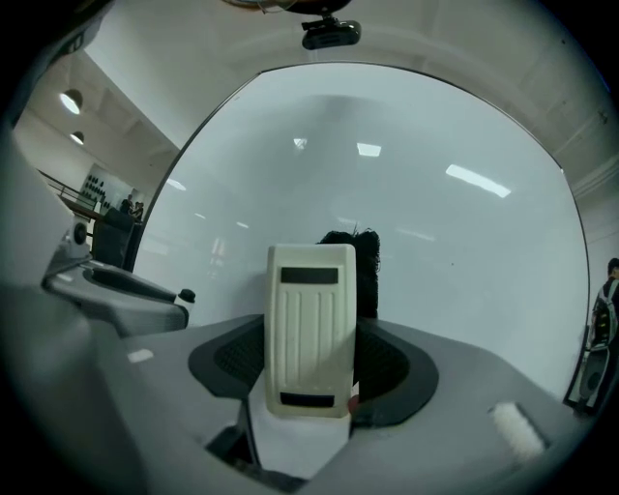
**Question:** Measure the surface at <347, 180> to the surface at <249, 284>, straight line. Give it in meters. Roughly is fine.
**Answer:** About 0.14 m

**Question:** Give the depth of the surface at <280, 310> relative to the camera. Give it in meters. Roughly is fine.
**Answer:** About 0.08 m

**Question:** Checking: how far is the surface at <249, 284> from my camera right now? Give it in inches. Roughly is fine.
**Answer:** About 5 in

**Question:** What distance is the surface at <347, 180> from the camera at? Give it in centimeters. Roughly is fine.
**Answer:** About 13 cm

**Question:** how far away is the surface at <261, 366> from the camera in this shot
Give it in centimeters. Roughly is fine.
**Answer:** About 7 cm

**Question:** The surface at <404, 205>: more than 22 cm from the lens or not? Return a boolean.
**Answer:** False

